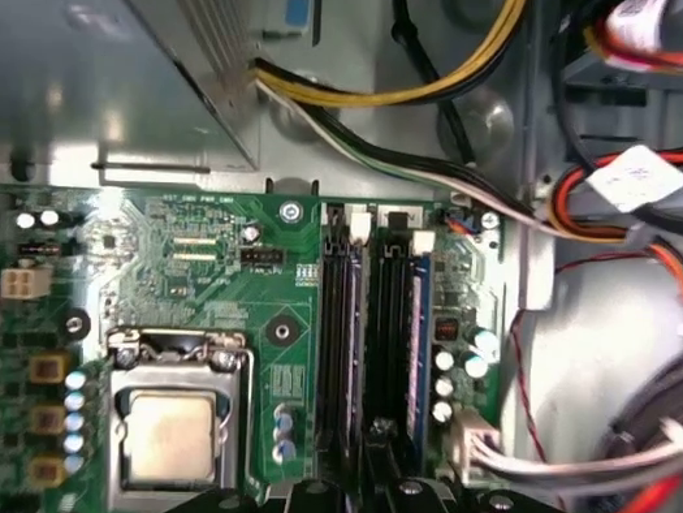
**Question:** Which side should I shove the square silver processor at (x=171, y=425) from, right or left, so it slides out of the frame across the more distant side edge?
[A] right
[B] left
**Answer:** B

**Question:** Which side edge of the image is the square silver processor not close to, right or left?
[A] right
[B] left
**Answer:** A

